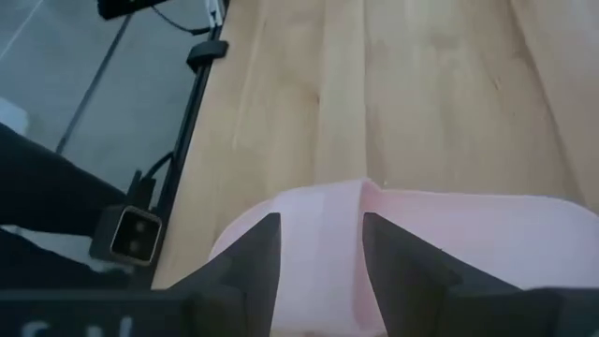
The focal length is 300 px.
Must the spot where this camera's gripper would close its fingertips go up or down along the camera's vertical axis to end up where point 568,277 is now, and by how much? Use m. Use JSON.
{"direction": "down", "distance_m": 0.038}

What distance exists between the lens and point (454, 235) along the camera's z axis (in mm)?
186

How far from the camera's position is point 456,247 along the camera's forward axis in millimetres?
182

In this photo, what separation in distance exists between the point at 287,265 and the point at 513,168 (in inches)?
6.86

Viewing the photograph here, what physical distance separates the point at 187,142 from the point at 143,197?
0.277 feet

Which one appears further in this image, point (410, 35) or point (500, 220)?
point (410, 35)

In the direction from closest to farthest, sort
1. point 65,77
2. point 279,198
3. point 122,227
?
point 279,198 < point 122,227 < point 65,77

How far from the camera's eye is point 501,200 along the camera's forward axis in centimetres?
18.7

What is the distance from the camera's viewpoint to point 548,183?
203mm

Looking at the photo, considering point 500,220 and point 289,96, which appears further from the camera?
point 289,96

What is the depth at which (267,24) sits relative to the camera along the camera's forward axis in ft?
1.297

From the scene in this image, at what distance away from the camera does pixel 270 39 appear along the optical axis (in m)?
0.379

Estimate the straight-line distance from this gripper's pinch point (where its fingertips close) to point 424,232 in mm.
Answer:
110

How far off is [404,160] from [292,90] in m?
0.144

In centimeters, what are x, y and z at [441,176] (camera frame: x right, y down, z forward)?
(11.0, 0.5, 23.0)

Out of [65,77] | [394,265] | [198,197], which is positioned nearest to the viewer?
[394,265]

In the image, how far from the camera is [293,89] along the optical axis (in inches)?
12.83

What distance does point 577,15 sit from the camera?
252 mm

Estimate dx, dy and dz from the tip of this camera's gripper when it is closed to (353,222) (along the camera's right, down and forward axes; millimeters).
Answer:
(23, 12, 69)

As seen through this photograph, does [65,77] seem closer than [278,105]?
No

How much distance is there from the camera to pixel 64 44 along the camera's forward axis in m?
2.754

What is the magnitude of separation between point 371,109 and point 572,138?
0.147 metres

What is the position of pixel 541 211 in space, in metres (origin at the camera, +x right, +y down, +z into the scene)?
(0.143, 0.024, 0.175)

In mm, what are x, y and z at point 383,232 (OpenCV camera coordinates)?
(25, 18, 87)

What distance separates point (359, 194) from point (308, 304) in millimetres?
70

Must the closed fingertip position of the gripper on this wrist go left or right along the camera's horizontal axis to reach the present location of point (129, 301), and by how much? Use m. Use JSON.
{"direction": "left", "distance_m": 0.030}

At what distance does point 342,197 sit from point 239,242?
0.118 meters
